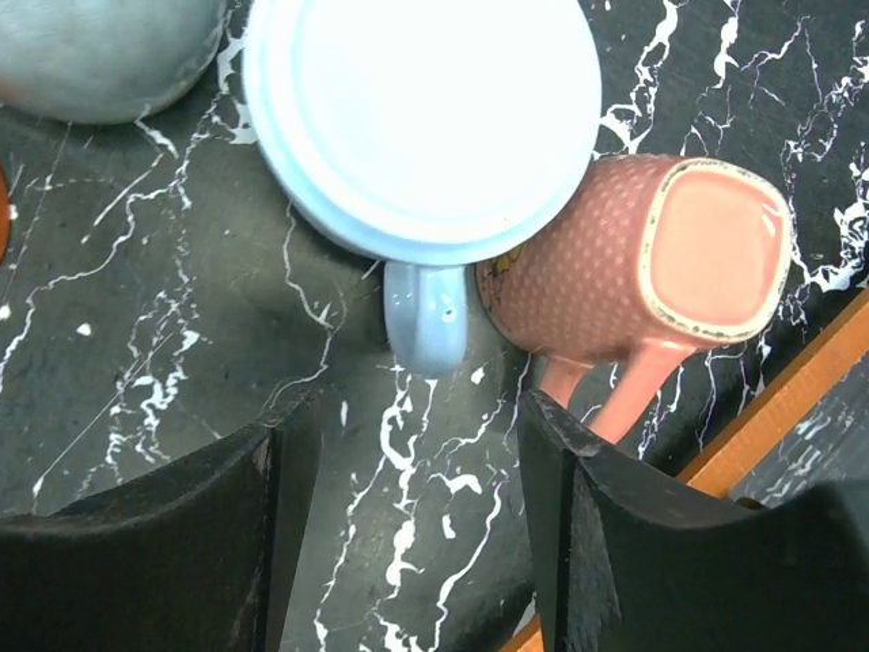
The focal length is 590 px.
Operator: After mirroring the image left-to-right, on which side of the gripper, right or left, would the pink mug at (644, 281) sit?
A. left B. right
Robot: A
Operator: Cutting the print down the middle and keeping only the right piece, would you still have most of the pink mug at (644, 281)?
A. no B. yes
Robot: B
